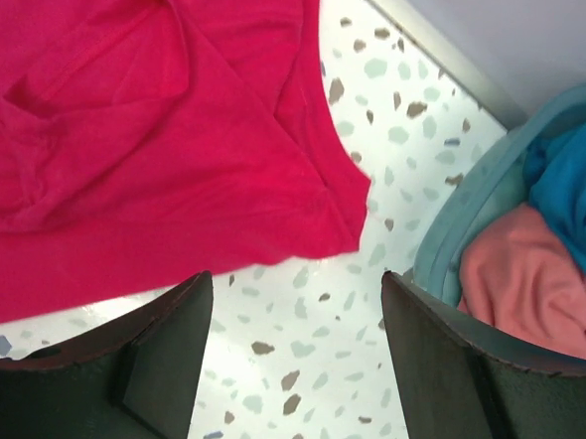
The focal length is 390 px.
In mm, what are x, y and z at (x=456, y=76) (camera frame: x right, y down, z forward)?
(143, -125, 341)

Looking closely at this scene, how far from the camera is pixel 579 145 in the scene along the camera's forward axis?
0.290m

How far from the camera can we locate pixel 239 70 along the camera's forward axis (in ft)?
0.934

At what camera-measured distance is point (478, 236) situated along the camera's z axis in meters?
0.351

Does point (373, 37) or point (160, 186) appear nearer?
point (160, 186)

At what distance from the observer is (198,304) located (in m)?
0.126

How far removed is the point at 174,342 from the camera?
0.335 ft

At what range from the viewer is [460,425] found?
0.246ft

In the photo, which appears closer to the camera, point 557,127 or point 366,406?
point 557,127

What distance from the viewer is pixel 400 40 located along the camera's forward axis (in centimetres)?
32.6

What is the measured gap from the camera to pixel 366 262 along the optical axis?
33.9cm

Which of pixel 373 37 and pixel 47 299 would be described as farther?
pixel 373 37

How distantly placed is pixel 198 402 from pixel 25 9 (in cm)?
30.3

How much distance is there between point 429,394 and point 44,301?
279 mm

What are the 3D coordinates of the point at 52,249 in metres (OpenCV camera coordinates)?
(-0.168, 0.021, 0.273)

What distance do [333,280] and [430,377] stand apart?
9.51 inches

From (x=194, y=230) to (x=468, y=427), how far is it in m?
0.249
